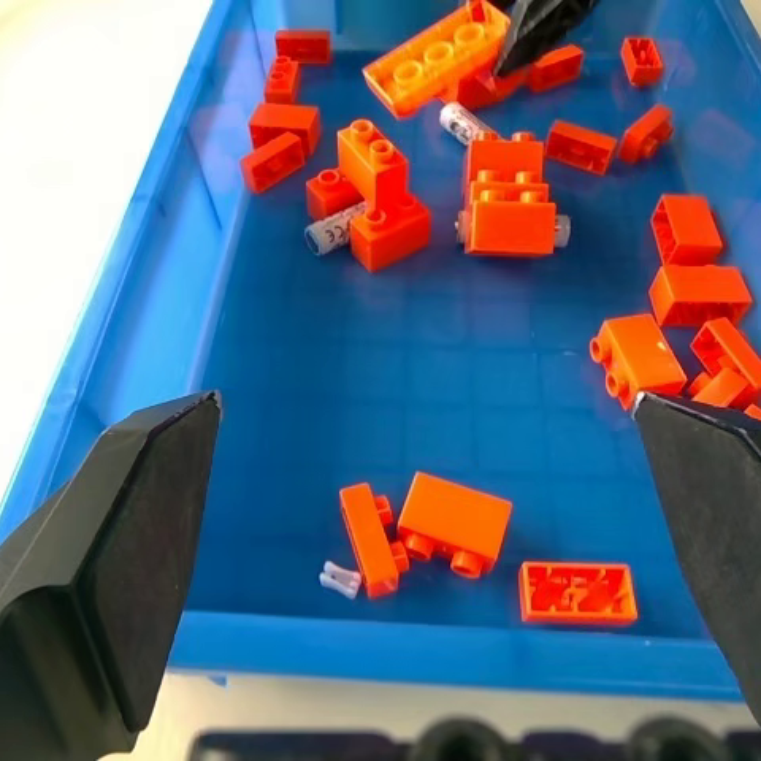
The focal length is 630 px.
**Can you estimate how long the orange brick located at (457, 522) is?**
I'd say 0.029 m.

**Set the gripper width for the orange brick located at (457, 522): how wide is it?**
Roughly 0.020 m.

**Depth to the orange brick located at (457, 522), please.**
Estimated at 0.177 m.

